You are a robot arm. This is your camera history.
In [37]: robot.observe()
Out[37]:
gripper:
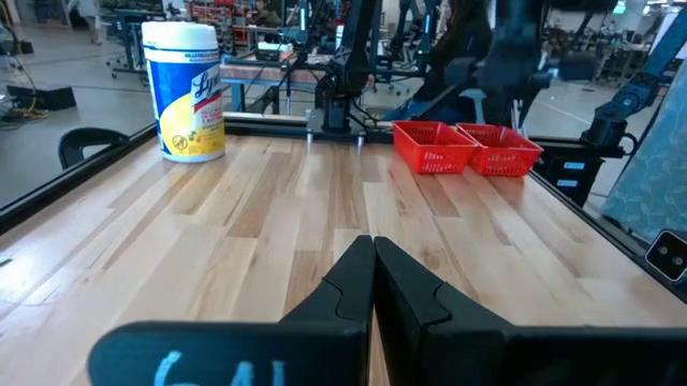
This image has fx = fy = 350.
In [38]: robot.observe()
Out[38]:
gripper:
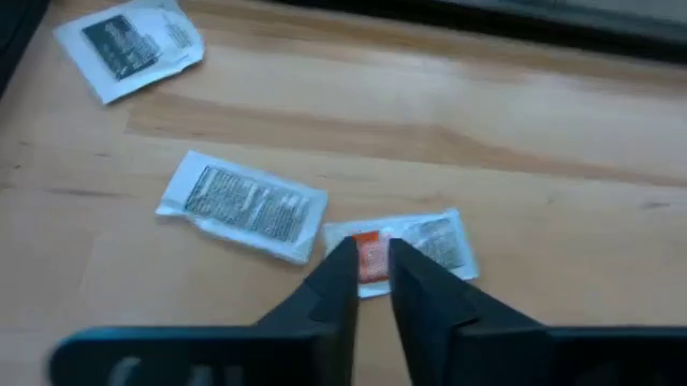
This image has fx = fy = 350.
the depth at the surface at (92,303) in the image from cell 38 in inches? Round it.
5 inches

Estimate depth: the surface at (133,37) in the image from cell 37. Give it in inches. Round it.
177 inches

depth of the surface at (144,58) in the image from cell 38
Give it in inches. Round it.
6 inches

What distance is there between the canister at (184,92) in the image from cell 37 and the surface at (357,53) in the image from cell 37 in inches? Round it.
12 inches

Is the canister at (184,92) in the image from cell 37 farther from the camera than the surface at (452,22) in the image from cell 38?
yes

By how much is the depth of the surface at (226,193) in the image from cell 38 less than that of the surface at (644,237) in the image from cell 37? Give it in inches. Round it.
88 inches

